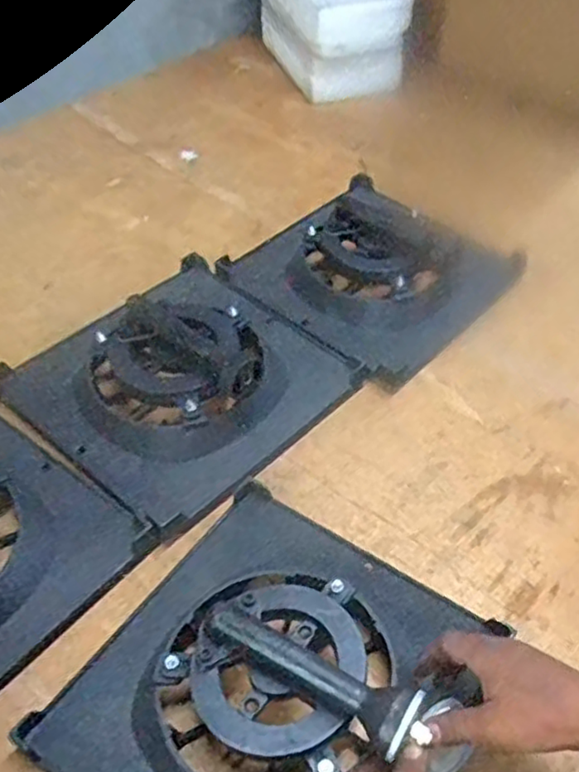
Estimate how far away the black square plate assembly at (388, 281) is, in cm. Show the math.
Edges: (217, 274), (523, 258)
Physical size ≈ 39.0 cm
Apparent size = √((523 − 217)² + (274 − 258)²) = 306 px
Focal length ≈ 660 px
Depth = focal length × physical size / apparent size = 660 × 39.0 / 306 = 84.1 cm
